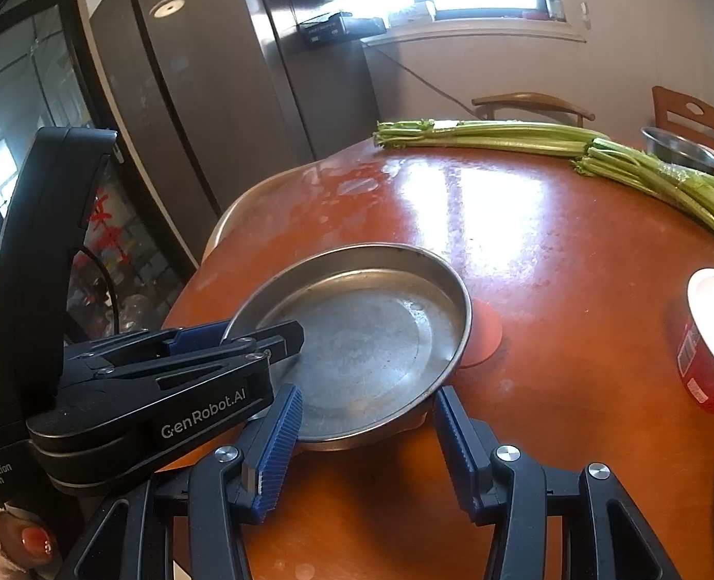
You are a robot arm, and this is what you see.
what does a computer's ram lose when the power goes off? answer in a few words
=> the data stored in it
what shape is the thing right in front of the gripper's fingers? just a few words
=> round and shallow
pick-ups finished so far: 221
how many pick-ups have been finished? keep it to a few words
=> 221 pick-ups
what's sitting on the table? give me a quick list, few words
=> metal dish, celery, red and white tub
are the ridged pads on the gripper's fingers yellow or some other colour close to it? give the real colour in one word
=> blue
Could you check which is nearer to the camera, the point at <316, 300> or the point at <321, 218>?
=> point at <316, 300>
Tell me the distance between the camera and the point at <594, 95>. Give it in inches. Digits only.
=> 31.8
